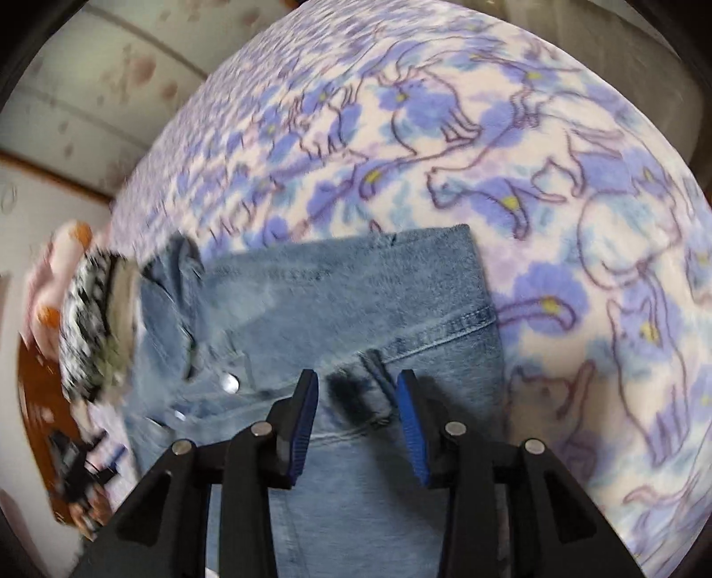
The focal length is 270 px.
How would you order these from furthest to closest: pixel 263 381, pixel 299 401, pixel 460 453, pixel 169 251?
pixel 169 251
pixel 263 381
pixel 299 401
pixel 460 453

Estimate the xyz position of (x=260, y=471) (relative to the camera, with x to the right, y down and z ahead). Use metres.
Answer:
(-0.026, 0.045, 0.061)

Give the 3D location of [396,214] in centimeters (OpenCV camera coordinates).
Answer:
(2.6, -6.0, 16.9)

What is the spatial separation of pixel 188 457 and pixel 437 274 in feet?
0.46

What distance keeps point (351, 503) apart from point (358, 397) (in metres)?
0.07

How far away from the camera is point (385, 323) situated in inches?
6.19

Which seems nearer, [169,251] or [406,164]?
[406,164]

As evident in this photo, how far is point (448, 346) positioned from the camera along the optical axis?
13.4 cm

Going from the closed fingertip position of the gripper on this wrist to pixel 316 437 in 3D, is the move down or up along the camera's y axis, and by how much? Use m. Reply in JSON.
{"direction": "down", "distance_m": 0.048}

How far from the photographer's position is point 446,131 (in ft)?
0.54

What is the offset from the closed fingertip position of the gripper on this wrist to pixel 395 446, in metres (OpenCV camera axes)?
(0.021, 0.042, 0.009)

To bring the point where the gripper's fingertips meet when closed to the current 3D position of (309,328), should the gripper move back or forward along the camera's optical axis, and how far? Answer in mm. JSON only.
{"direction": "forward", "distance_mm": 60}

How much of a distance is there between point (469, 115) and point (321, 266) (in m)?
0.16

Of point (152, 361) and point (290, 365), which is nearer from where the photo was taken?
point (290, 365)

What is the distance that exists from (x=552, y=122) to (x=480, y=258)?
5.00 inches

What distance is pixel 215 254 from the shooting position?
0.27 metres

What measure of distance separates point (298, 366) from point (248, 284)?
9.2 cm

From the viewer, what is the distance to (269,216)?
0.23m

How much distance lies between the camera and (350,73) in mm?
230

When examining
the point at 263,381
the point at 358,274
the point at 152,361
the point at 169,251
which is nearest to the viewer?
the point at 358,274

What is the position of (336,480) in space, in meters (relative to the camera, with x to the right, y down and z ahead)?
(-0.013, 0.110, 0.147)

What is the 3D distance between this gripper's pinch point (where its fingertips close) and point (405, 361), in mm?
31

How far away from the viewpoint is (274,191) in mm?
234

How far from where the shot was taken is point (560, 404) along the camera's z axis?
0.11m

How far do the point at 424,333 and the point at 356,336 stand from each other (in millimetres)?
44

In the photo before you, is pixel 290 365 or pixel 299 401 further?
pixel 290 365

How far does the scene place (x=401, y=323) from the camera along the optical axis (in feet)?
0.49
